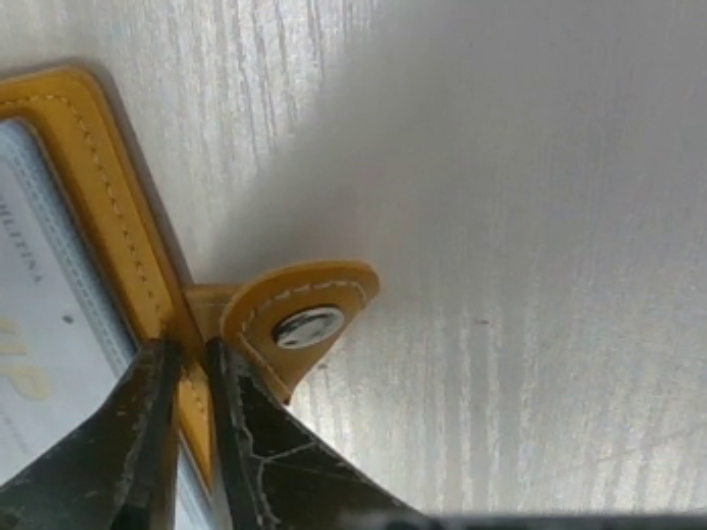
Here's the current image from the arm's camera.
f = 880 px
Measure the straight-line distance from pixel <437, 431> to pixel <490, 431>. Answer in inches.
0.3 in.
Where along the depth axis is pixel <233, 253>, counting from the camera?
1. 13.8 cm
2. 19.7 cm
1
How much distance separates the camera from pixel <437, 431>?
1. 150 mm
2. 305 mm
1
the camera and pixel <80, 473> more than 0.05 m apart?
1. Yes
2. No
1
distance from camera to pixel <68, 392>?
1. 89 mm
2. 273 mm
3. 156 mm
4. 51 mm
3
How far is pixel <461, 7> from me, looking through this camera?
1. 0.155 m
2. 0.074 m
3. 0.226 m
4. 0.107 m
4
